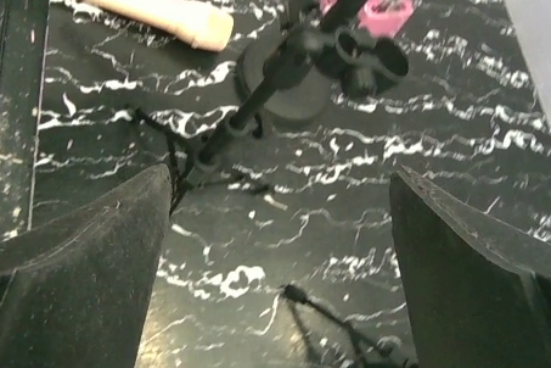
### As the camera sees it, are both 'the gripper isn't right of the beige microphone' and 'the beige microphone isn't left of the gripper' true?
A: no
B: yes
A

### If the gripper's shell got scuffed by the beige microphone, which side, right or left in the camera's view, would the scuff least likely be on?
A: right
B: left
A

